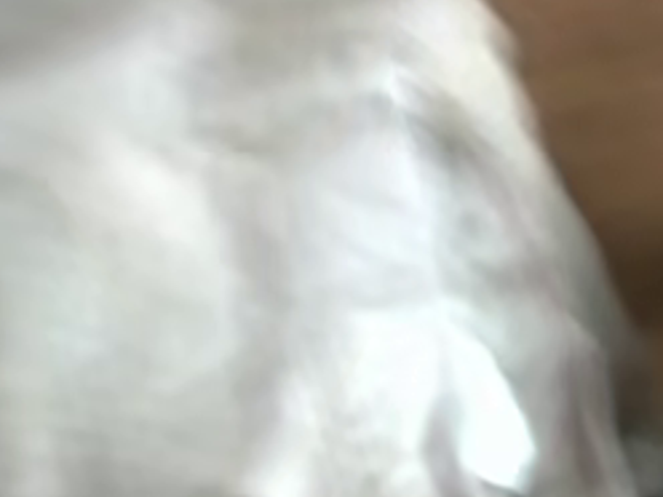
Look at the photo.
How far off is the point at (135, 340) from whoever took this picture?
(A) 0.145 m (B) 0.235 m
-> (B) 0.235 m
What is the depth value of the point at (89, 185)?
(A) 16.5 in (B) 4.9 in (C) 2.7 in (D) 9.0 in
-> (D) 9.0 in
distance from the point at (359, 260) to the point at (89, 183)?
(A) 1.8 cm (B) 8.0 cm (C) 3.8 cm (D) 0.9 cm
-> (B) 8.0 cm
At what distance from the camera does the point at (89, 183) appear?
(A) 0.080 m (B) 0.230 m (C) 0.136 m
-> (B) 0.230 m
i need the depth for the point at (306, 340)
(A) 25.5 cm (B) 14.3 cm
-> (A) 25.5 cm
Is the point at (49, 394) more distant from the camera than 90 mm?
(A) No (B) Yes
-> (B) Yes
